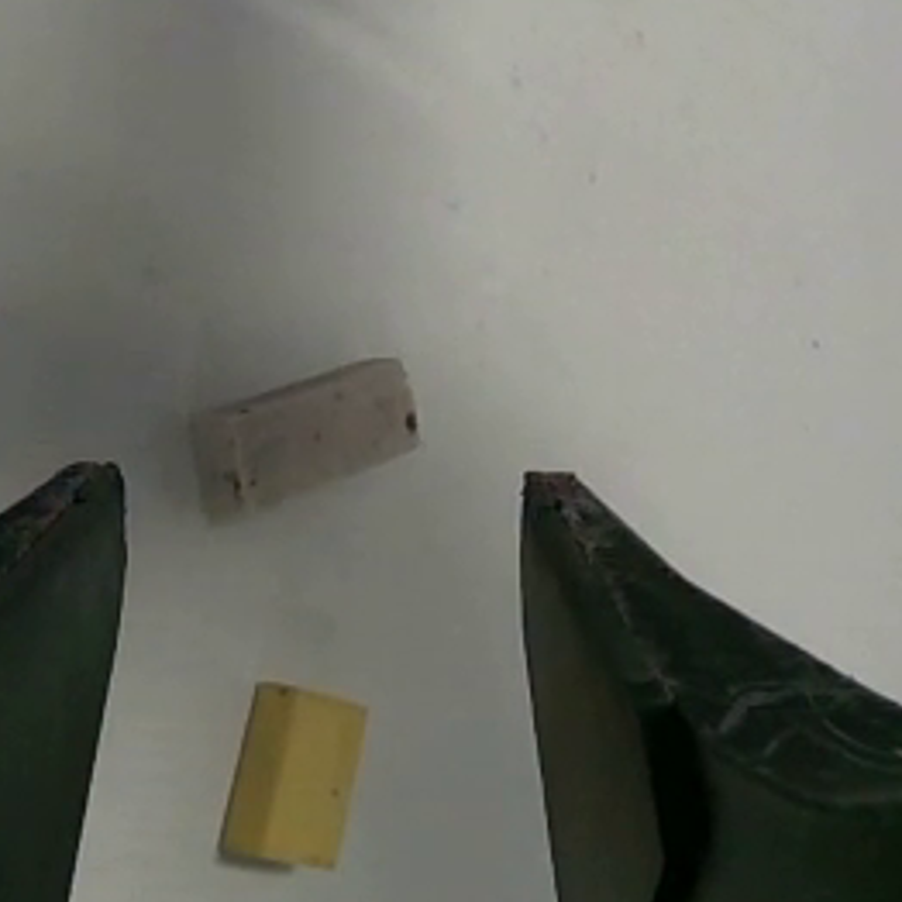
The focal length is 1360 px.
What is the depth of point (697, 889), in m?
0.068
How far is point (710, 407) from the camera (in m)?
0.423
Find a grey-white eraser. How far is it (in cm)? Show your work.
Position in the image: (273, 445)
Edge pixels: (288, 388), (318, 483)
Apparent size = √((318 - 288)² + (483 - 388)²) = 100 px
Actual size ≈ 2.0 cm
Depth = focal length · actual size / apparent size = 1360 · 2.0 / 100 = 27.2 cm
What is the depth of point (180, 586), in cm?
25.3
